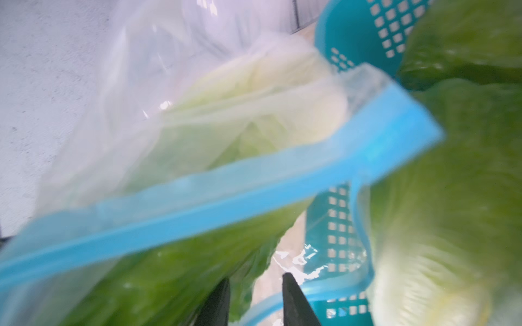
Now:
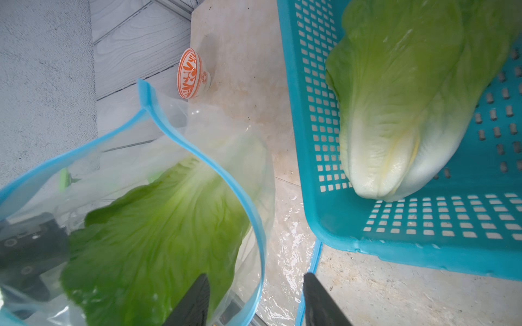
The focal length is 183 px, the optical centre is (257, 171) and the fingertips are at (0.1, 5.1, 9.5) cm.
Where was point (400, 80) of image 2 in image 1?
[462, 212]
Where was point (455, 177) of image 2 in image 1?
out of view
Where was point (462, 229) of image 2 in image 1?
out of view
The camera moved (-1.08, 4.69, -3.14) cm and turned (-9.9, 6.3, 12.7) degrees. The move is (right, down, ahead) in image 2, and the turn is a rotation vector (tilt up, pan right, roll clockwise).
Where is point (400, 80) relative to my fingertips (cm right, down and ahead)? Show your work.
Same point in image 1: (462, 212)
Lens distortion: small, but non-square pixels can throw off triangulation
Depth ≈ 14.7 cm
Right of the camera ≈ 11.5 cm
Down from the camera ≈ -6.9 cm
Offset = (right, down, depth) − fingertips = (11.5, -6.9, 14.7) − (0.1, 5.1, 9.5) = (11.4, -12.0, 5.2) cm
If I closed now, would that point be between the fingertips? no
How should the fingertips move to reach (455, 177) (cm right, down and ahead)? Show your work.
Same point in image 1: out of view, so can't triangulate
Depth ≈ 18.2 cm
Right of the camera = (x − centre x) × depth ÷ focal length = (455 − 257) × 18.2 ÷ 183 = 19.7 cm
Down from the camera = (y − centre y) × depth ÷ focal length = (177 − 171) × 18.2 ÷ 183 = 0.6 cm
Offset = (right, down, depth) − fingertips = (19.7, 0.6, 18.2) − (0.1, 5.1, 9.5) = (19.6, -4.5, 8.7) cm
If I closed now, would that point be between the fingertips? no
